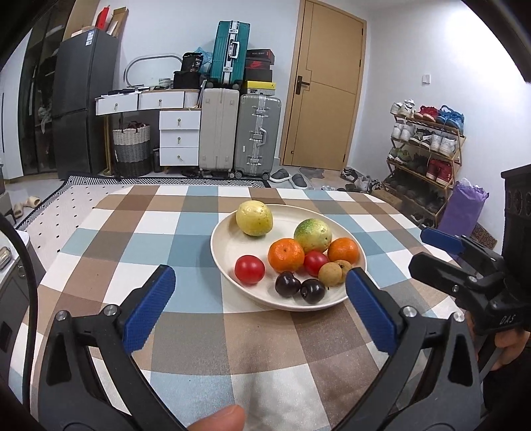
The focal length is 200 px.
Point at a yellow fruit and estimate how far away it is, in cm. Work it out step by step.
Location: (254, 218)
Opposite edges: (235, 219), (273, 217)
Apparent size = √((273 - 235)² + (219 - 217)²) = 38 px
Actual size ≈ 5.0 cm
Depth = focal length · actual size / apparent size = 200 · 5.0 / 38 = 26.3 cm
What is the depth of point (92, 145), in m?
1.334
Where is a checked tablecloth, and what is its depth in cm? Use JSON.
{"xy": [186, 239], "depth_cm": 26.9}
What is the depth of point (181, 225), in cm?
29.7
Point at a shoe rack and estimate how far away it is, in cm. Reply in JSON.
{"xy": [424, 159], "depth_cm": 120.3}
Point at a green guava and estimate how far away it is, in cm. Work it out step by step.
Location: (313, 231)
Opposite edges: (302, 221), (325, 251)
Apparent size = √((325 - 302)² + (251 - 221)²) = 38 px
Actual size ≈ 4.7 cm
Depth = focal length · actual size / apparent size = 200 · 4.7 / 38 = 24.7 cm
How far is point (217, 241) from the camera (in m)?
0.242
